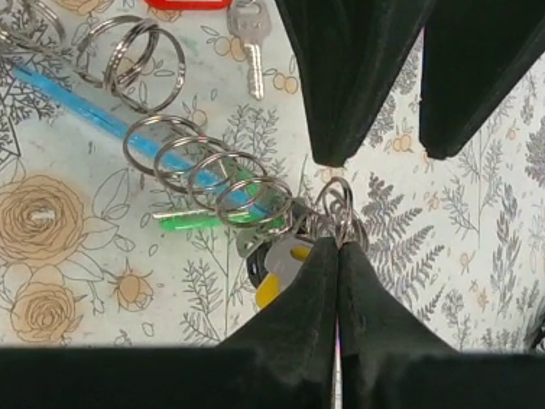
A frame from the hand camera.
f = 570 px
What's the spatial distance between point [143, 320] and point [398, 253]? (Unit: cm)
About 17.1 centimeters, straight-line.

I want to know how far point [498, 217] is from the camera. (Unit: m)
0.425 meters from the camera.

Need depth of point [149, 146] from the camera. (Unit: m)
It's roughly 0.274 meters from the lens.

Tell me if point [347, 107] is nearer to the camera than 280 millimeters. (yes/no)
yes

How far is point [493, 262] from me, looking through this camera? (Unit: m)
Point [493, 262] sits about 0.428 meters away.

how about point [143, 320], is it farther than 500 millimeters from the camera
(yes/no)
no

